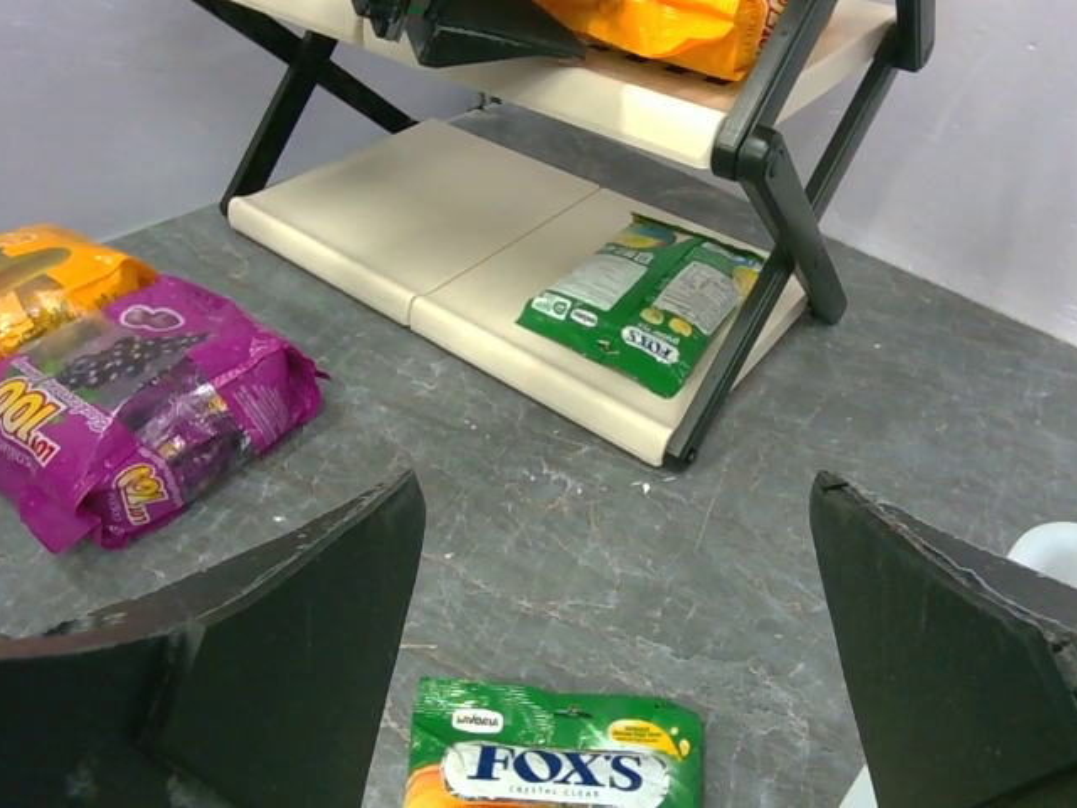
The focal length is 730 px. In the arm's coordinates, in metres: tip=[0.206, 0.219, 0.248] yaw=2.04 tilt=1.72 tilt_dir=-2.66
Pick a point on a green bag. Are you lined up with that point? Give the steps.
Green bag: at (529, 748)
Going straight down, the gripper lands: below the picture
Gap right in the picture ≈ -0.026 m
Gap up in the picture ≈ 0.037 m
Picture right, in the arm's axes = (cos(yaw), sin(yaw)) = (cos(2.04), sin(2.04)) = (-0.452, 0.892)
Picture up, in the arm's axes = (-sin(yaw), cos(yaw)) = (-0.892, -0.452)
Move = gap right * picture right + gap up * picture up = -0.026 * (-0.452, 0.892) + 0.037 * (-0.892, -0.452) = (-0.021, -0.040) m
New position = tip + move = (0.206, 0.219) + (-0.021, -0.040) = (0.185, 0.179) m
Distance to move = sqrt((-0.021)^2 + (-0.040)^2) = 0.045 m
Lined up (within 0.02 m)? 0.045 >= 0.02, so no
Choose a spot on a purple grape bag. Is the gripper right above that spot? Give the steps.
Purple grape bag: at (133, 404)
Going straight down, the gripper lands: below the picture
Gap right in the picture ≈ -0.256 m
Gap up in the picture ≈ 0.194 m
Picture right, in the arm's axes = (cos(yaw), sin(yaw)) = (cos(2.04), sin(2.04)) = (-0.452, 0.892)
Picture up, in the arm's axes = (-sin(yaw), cos(yaw)) = (-0.892, -0.452)
Move = gap right * picture right + gap up * picture up = -0.256 * (-0.452, 0.892) + 0.194 * (-0.892, -0.452) = (-0.057, -0.316) m
New position = tip + move = (0.206, 0.219) + (-0.057, -0.316) = (0.149, -0.097) m
Distance to move = sqrt((-0.057)^2 + (-0.316)^2) = 0.321 m
Lined up (within 0.02 m)? 0.321 >= 0.02, so no
